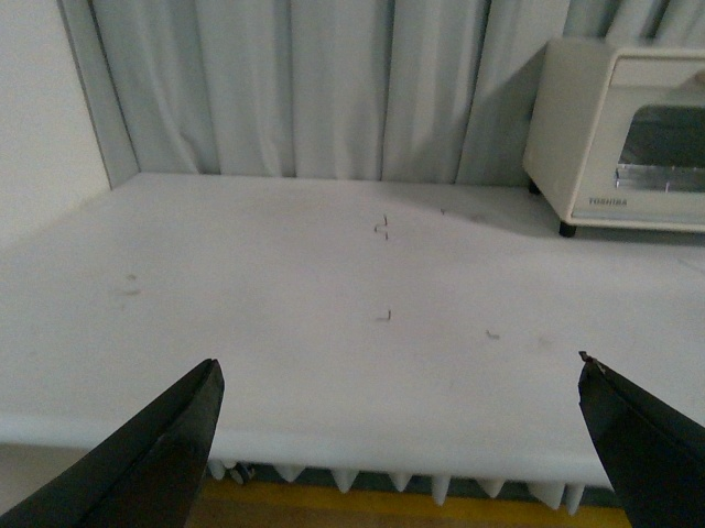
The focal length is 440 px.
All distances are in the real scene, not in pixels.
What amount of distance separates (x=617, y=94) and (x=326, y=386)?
42.8cm

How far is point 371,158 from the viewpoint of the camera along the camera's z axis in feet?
2.254

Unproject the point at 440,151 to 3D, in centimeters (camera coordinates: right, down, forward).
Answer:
(13.5, -18.3, 67.4)

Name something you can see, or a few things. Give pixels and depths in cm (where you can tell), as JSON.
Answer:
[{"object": "oven", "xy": [618, 131], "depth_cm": 48.0}, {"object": "white wall panel", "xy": [39, 99]}]

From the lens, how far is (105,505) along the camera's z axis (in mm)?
61

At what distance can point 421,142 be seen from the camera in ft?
2.190

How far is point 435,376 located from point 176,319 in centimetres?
24.8

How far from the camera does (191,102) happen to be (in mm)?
655

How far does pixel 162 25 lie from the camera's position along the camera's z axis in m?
0.592

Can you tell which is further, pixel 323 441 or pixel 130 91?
pixel 130 91

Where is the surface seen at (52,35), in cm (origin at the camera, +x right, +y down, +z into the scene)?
(-37.0, -29.0, 53.8)

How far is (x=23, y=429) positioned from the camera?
12.47 inches

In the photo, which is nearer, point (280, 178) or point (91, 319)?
point (91, 319)

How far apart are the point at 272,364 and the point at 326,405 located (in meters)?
0.062

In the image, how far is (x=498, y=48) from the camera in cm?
58.5

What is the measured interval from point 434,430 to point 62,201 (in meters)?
0.551

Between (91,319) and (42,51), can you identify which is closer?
(91,319)

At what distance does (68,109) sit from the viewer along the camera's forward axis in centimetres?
57.3
